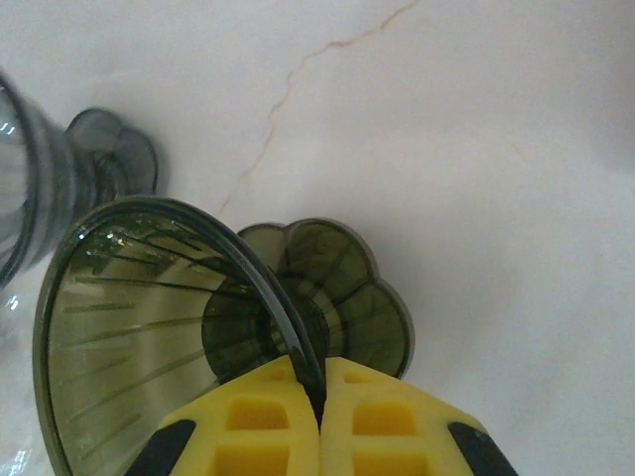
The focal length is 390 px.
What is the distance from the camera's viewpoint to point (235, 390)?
0.07 meters

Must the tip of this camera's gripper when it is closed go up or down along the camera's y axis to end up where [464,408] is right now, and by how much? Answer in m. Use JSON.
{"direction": "down", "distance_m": 0.042}

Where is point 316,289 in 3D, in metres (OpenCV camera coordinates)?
(0.000, 0.020, 0.152)

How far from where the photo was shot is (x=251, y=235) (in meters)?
0.16

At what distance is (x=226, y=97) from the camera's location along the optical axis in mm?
207

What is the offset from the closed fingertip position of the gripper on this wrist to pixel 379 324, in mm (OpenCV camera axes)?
(23, -1, 53)

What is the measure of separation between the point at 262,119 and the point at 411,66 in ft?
0.25

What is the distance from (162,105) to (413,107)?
142 millimetres

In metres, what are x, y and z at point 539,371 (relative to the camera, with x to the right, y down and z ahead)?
(0.093, 0.055, 0.160)

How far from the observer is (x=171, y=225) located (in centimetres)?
9.9

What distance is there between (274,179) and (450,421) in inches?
6.11

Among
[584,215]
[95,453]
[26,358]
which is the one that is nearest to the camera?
[95,453]

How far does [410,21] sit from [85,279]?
0.17 meters

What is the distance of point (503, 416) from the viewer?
0.545 feet

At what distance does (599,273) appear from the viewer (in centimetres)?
15.1

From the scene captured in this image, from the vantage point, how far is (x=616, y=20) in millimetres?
146

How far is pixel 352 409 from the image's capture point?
6.8cm

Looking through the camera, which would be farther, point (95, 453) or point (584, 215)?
point (584, 215)

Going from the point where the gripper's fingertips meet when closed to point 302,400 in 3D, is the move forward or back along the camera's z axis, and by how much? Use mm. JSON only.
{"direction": "back", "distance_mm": 24}

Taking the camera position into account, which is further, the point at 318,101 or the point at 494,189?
the point at 318,101

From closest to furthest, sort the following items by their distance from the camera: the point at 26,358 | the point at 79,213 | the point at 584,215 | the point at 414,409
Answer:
the point at 414,409 → the point at 584,215 → the point at 79,213 → the point at 26,358

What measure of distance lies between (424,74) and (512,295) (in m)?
0.10

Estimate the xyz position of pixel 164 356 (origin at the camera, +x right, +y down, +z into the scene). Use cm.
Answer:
(-5.4, 4.2, 13.9)

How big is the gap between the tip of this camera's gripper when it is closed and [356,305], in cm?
5.8

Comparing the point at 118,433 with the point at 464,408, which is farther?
the point at 464,408

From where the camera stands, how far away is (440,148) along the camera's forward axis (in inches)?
6.71

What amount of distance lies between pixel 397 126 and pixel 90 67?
19.6 centimetres
